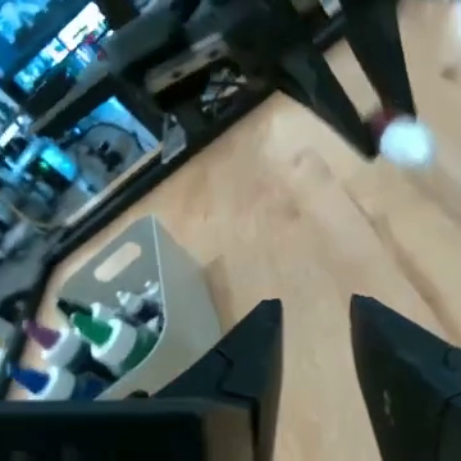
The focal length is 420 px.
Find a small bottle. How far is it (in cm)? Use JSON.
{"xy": [122, 343], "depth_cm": 26.1}
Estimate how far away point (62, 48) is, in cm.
113.2
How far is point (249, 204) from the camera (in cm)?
47.4
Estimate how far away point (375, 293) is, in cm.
29.0
